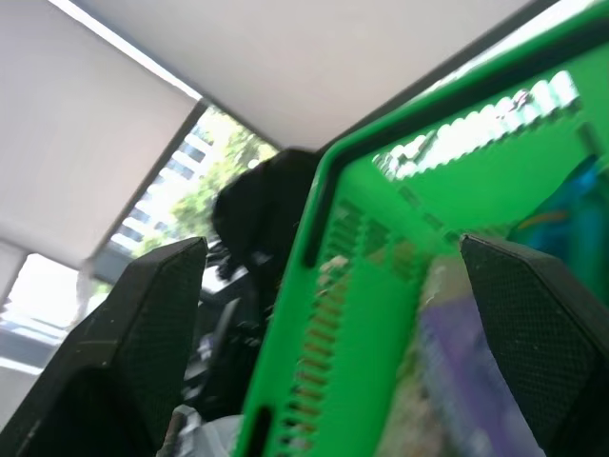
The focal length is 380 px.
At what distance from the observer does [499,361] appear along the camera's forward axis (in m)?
0.087

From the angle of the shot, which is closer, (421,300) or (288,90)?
(421,300)

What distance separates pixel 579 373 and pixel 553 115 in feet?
0.788

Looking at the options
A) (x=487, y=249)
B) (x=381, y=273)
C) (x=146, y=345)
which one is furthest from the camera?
(x=381, y=273)

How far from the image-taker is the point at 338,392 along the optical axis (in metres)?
0.312

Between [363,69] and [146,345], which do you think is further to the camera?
[363,69]

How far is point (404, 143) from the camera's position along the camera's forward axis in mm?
331

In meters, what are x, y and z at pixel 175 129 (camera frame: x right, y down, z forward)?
(-0.373, -0.293, 1.081)

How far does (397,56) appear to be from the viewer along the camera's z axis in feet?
2.419

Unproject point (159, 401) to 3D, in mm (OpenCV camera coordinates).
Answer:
(-28, 33, 71)

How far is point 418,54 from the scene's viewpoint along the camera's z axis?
721mm

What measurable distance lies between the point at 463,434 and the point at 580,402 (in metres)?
0.221

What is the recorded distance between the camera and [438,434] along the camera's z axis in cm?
27.9

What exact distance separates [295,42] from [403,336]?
0.664m

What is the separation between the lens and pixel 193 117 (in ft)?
3.445

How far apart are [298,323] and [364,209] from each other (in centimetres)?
13.3

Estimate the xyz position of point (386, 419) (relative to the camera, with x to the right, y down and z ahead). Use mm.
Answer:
(72, 166, 325)

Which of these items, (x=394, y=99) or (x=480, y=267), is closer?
(x=480, y=267)

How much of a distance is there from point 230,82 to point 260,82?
84 mm

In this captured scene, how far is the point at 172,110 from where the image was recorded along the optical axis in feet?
3.415

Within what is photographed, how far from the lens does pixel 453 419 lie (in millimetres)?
259

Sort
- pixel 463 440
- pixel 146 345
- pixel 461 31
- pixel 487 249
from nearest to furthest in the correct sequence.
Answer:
pixel 146 345, pixel 487 249, pixel 463 440, pixel 461 31

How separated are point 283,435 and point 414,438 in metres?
0.105
